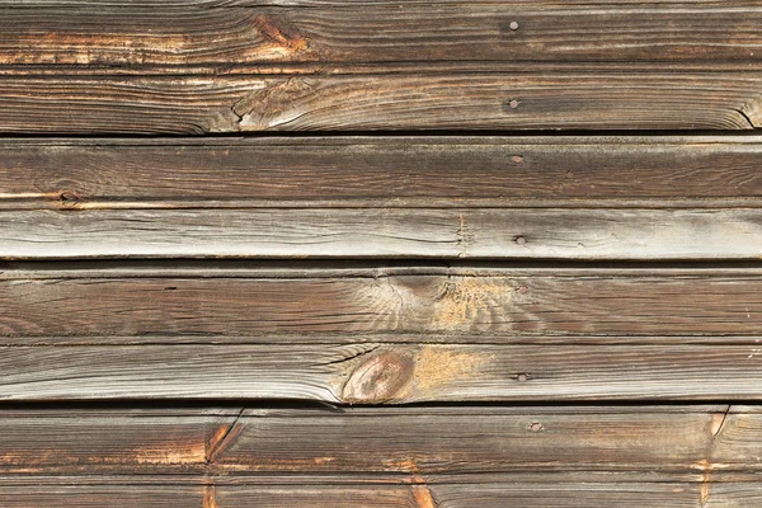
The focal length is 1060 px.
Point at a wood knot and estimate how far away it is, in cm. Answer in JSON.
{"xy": [379, 379], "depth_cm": 71.5}
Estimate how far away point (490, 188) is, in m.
0.700
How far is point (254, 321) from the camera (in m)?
0.713
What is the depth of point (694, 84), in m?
0.690
